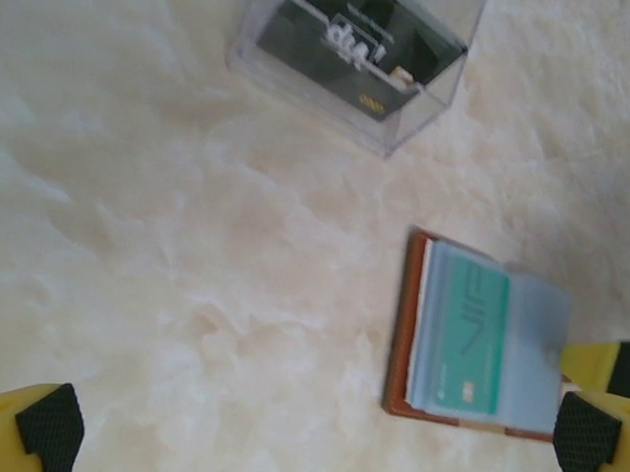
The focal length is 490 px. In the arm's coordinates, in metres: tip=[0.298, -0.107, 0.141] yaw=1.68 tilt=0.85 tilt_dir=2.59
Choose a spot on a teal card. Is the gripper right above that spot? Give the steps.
Teal card: pixel (467, 369)
Where the gripper would land: (135, 363)
Gap right in the image ≈ 0.183 m
Gap up in the image ≈ -0.010 m
Image right, in the arm's axes = (cos(yaw), sin(yaw)) = (cos(1.68), sin(1.68)) = (-0.109, 0.994)
Image up, in the arm's axes = (-sin(yaw), cos(yaw)) = (-0.994, -0.109)
Move = gap right × image right + gap up × image up = 0.183 × (-0.109, 0.994) + (-0.010) × (-0.994, -0.109) = (-0.010, 0.183) m
New position = tip + move = (0.298, -0.107) + (-0.010, 0.183) = (0.288, 0.076) m
Length of the move = √((-0.010)² + 0.183²) = 0.183 m
Lined up (within 0.02 m)? 0.183 ≥ 0.02, so no
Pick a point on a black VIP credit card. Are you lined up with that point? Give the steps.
Black VIP credit card: pixel (345, 26)
Where the gripper would land: (135, 363)
Gap right in the image ≈ 0.074 m
Gap up in the image ≈ 0.155 m
Image right, in the arm's axes = (cos(yaw), sin(yaw)) = (cos(1.68), sin(1.68)) = (-0.109, 0.994)
Image up, in the arm's axes = (-sin(yaw), cos(yaw)) = (-0.994, -0.109)
Move = gap right × image right + gap up × image up = 0.074 × (-0.109, 0.994) + 0.155 × (-0.994, -0.109) = (-0.162, 0.057) m
New position = tip + move = (0.298, -0.107) + (-0.162, 0.057) = (0.136, -0.050) m
Length of the move = √((-0.162)² + 0.057²) = 0.172 m
Lined up (within 0.02 m)? 0.172 ≥ 0.02, so no
